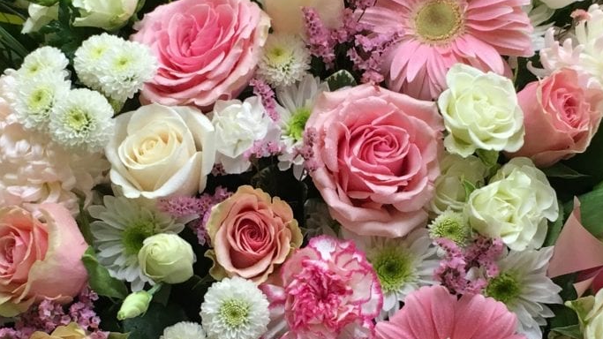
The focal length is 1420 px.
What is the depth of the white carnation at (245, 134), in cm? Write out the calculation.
Edges: (245, 98), (245, 171)
Actual span ~ 4.3 cm
Span in the image = 171 - 98 = 73 px
Distance from the camera = focal length * actual span / span in the image = 1420 * 4.3 / 73 = 83.6 cm
